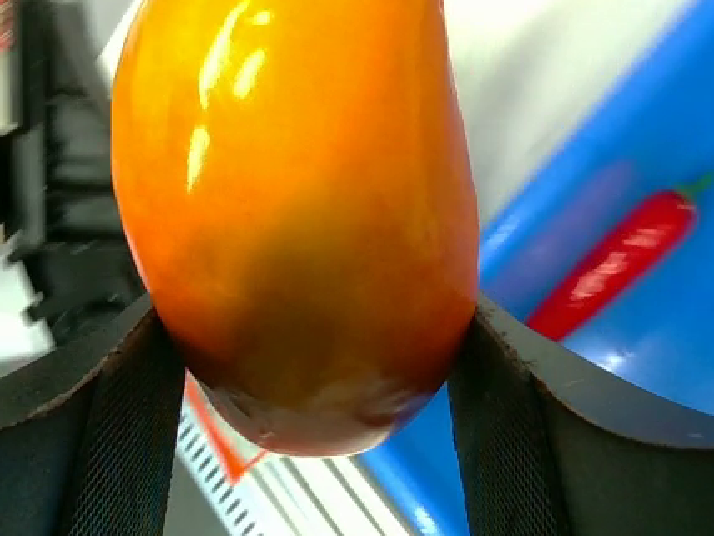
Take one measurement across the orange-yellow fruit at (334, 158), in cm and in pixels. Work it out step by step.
Actual span ≈ 5.8 cm
Edges: (117, 194), (464, 137)
Span in the image = √((464 - 117)² + (194 - 137)²) = 352 px
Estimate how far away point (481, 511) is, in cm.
12.1
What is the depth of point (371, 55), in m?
0.085
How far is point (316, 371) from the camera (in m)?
0.113
